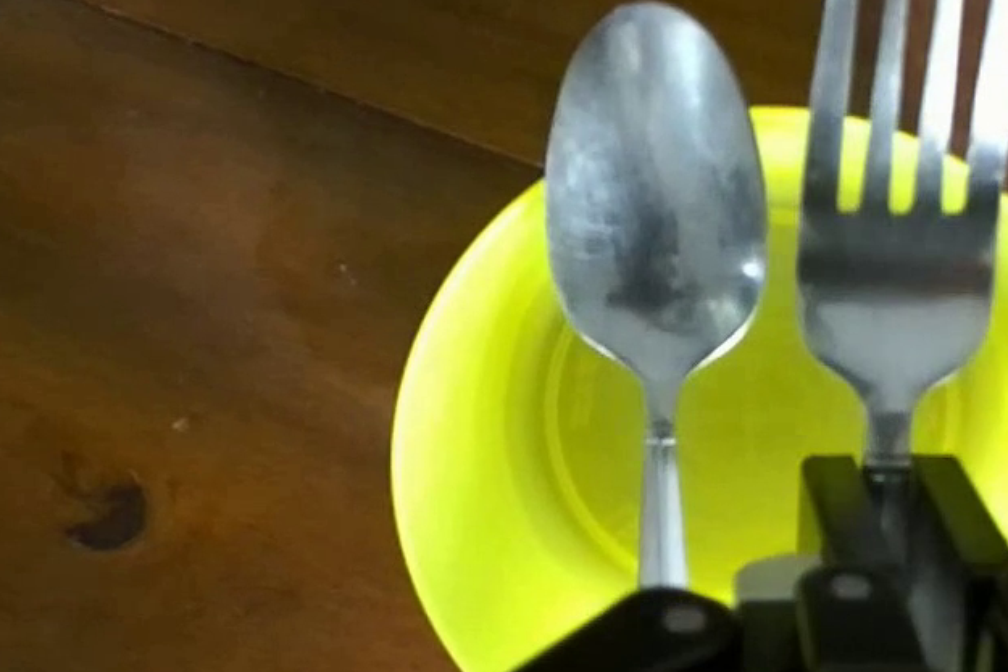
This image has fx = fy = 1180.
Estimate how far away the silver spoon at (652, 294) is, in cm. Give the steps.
Physical size ~ 3.0 cm
Endpoints: (558, 299), (762, 290)
Apparent size = sqrt((762 - 558)**2 + (299 - 290)**2) = 204 px
Depth = focal length * physical size / apparent size = 1180 * 3.0 / 204 = 17.4 cm
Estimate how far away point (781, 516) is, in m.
0.242
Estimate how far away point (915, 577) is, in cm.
15.5
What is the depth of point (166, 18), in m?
0.221
